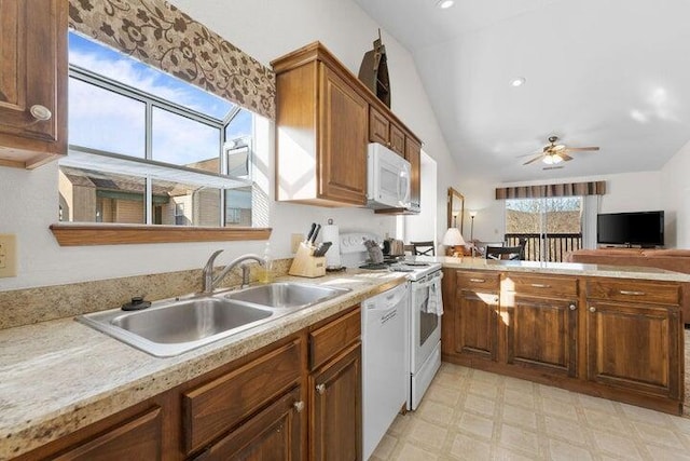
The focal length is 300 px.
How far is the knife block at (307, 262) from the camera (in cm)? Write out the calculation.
Edge pixels: (288, 270), (326, 270)
Physical span ≈ 21.2 cm
Span in pixels = 326 - 288 = 38 px
Depth = focal length * physical span / span in pixels = 300 * 21.2 / 38 = 167.4 cm
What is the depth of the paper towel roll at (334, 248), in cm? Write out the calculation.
Edge pixels: (327, 224), (334, 269)
Physical span ≈ 30.2 cm
Span in pixels = sqrt((334 - 327)^2 + (269 - 224)^2) = 46 px
Depth = focal length * physical span / span in pixels = 300 * 30.2 / 46 = 197.0 cm
